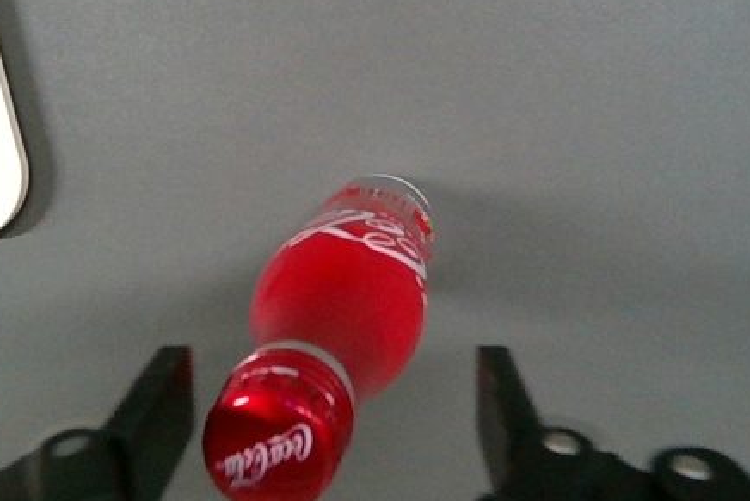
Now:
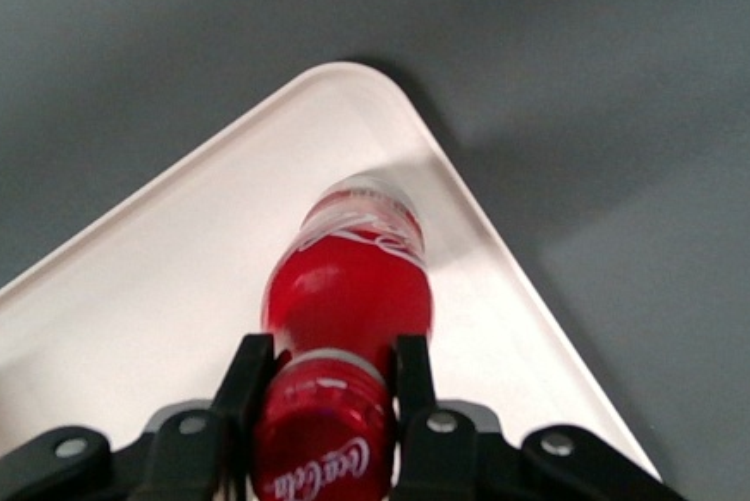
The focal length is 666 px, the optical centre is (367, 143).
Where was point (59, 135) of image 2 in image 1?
out of view
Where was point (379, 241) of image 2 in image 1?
moved
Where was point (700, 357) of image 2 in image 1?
[102, 79]
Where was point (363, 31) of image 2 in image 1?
out of view
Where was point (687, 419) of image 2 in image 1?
[74, 132]
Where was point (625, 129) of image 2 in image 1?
out of view
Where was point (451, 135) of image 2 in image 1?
out of view
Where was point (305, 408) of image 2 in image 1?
moved
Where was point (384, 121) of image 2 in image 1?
out of view
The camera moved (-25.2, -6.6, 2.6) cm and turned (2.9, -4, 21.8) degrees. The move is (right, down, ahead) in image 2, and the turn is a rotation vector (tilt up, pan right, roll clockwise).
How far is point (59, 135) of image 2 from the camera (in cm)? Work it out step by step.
In image 1: out of view, so can't triangulate
Depth ≈ 32.4 cm
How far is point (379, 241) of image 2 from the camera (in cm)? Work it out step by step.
In image 1: it moved, so can't triangulate
Depth ≈ 18.8 cm
